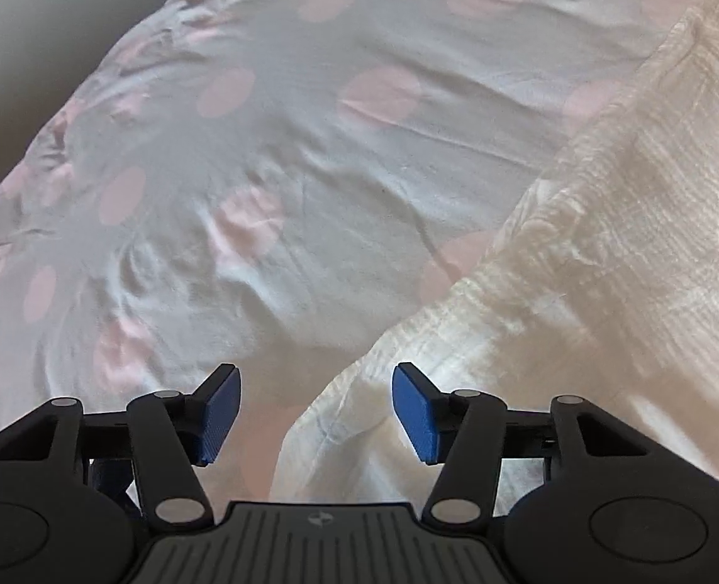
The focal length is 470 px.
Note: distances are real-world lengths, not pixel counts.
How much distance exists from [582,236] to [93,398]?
1.274 ft

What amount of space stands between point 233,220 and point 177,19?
45.0cm

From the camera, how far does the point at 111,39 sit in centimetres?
117.5

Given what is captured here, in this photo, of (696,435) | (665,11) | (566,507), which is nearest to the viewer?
(566,507)

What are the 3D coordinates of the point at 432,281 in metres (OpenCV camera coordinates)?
(0.044, -0.006, 0.281)

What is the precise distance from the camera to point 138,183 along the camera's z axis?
43.8 cm

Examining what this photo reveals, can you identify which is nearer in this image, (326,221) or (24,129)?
(326,221)

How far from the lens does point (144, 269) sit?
380 millimetres

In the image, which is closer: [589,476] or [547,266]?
[589,476]

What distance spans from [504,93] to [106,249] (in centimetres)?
39.0

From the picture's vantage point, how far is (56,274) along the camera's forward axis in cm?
44.3

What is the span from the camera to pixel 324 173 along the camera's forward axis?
345 millimetres

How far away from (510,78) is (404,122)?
90mm

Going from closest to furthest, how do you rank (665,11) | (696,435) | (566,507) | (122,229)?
(566,507) → (696,435) → (665,11) → (122,229)

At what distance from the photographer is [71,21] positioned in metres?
1.057

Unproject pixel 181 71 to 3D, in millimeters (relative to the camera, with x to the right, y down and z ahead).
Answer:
(-217, -273, 504)

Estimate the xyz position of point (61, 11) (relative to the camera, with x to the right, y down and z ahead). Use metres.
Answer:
(-0.891, -0.847, 1.015)

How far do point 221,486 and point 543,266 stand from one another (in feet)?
0.773

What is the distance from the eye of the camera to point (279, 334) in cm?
30.6

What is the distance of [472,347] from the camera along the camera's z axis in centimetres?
21.3

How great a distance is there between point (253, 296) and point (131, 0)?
1367mm

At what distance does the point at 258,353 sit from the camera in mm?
306
